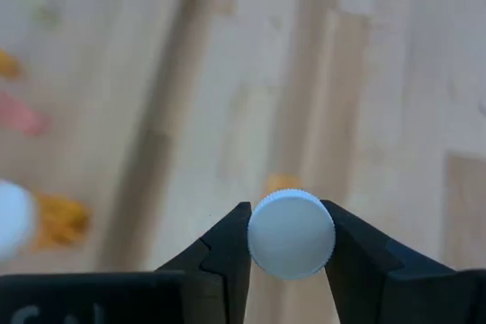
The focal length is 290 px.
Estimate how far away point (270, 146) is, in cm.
29.1
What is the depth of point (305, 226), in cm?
8.4
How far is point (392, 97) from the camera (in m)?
0.297
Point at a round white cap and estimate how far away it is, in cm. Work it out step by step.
Pixel: (291, 226)
Endpoints: (291, 189), (291, 279)
Size in pixels = 279 - 189 = 90 px
True size ≈ 2.7 cm
Distance from the camera = focal length × true size / size in pixels = 290 × 2.7 / 90 = 8.7 cm
